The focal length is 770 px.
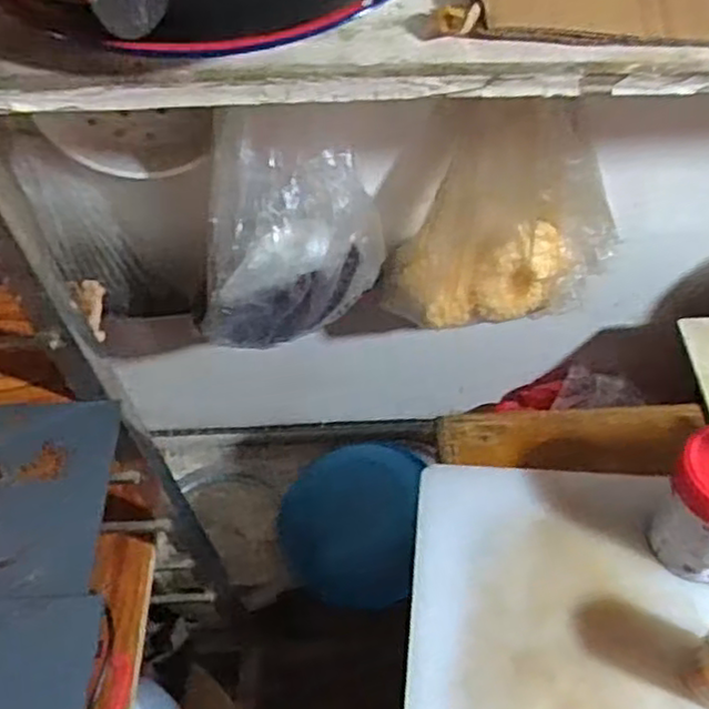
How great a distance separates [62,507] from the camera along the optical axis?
64.7cm

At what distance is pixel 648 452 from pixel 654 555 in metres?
0.157

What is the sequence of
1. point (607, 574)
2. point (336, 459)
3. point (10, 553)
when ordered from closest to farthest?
point (10, 553), point (607, 574), point (336, 459)

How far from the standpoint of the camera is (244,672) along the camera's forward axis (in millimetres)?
1153

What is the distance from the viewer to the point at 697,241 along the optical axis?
3.307 feet

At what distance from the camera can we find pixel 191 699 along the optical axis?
111.8 centimetres

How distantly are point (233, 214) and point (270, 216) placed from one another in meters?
0.035

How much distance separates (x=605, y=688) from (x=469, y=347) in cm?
64.8

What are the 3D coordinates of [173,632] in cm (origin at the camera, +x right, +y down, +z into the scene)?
(-25.8, 39.8, 109.0)

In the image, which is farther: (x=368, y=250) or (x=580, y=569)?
(x=368, y=250)

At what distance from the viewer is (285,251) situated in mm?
810

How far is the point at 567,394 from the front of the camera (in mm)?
1144

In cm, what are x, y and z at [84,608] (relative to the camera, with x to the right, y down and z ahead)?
(-20.8, 19.7, 59.5)

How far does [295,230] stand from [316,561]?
2.321 ft

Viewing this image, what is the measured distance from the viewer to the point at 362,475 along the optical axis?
133.0 cm

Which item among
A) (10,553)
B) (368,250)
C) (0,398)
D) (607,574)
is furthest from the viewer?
(368,250)

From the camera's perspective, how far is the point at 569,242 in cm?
92.8

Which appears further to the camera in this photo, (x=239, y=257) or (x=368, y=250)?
(x=368, y=250)

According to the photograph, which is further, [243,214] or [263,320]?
[263,320]

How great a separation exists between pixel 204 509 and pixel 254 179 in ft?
2.552

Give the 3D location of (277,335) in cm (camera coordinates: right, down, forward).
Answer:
(-8.9, -2.2, 90.4)

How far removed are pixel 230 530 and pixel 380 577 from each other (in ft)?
0.904

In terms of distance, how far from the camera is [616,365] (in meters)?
1.230
